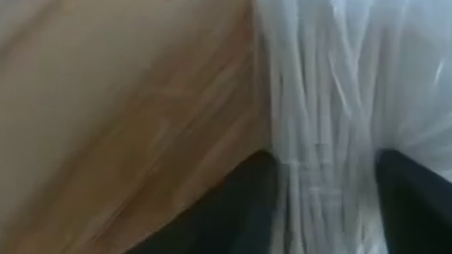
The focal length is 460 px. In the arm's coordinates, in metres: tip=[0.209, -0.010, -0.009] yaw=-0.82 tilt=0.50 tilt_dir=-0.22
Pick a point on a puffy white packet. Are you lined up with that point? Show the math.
Puffy white packet: pixel (435, 64)
Going straight down, the gripper lands at: (331, 163)
Gap right in the picture ~ 0.020 m
Gap up in the picture ~ 0.024 m
Picture right, in the arm's axes = (cos(yaw), sin(yaw)) = (cos(-0.82), sin(-0.82)) = (0.682, -0.731)
Picture up, in the arm's axes = (-sin(yaw), cos(yaw)) = (0.731, 0.682)
Move = gap right * picture right + gap up * picture up = 0.020 * (0.682, -0.731) + 0.024 * (0.731, 0.682) = (0.031, 0.002) m
Goal = tip + move = (0.209, -0.010) + (0.031, 0.002) = (0.240, -0.008) m
Length of the move = sqrt(0.031**2 + 0.002**2) = 0.031 m
Lined up (within 0.02 m)? 0.031 >= 0.02, so no
